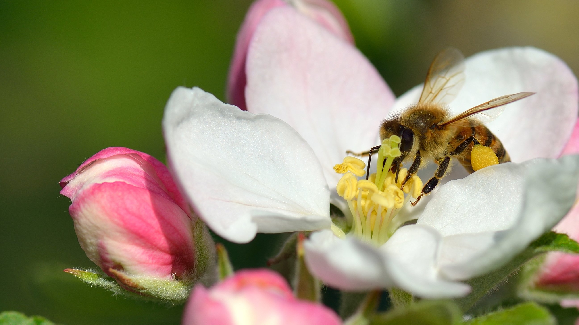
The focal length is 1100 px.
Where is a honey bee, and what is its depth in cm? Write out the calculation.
Location: (442, 124)
Edge pixels: (396, 178), (519, 92)
Span in the image = √((519 − 396)² + (178 − 92)²) = 150 px
Real span ≈ 1.5 cm
Depth = focal length × real span / span in the image = 1100 × 1.5 / 150 = 11.0 cm
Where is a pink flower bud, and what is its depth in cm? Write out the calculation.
Location: (131, 217)
Edge pixels: (87, 160), (177, 278)
Span in the image = √((177 − 87)² + (278 − 160)²) = 148 px
Real span ≈ 1.3 cm
Depth = focal length × real span / span in the image = 1100 × 1.3 / 148 = 9.7 cm
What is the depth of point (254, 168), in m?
0.104
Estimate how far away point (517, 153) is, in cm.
11.5
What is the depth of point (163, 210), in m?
0.096
